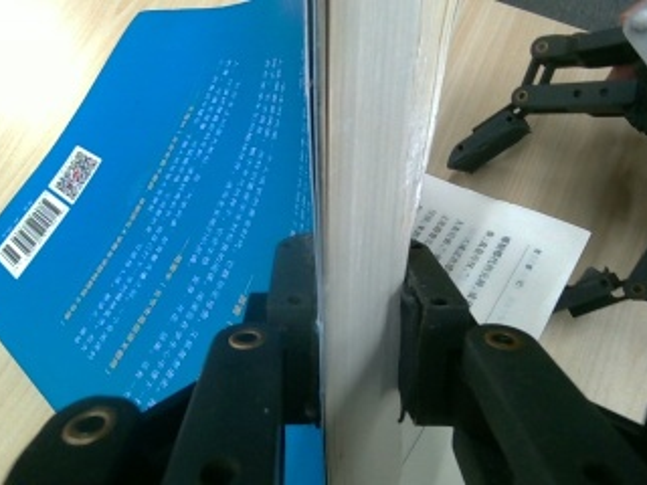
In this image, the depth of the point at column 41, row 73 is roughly 275 mm.
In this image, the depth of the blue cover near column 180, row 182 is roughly 247 mm.
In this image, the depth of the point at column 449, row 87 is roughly 265 mm.
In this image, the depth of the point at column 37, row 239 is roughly 241 mm.
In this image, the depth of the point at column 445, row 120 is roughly 259 mm.
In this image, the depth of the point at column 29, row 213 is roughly 246 mm.
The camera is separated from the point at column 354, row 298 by 84 mm.
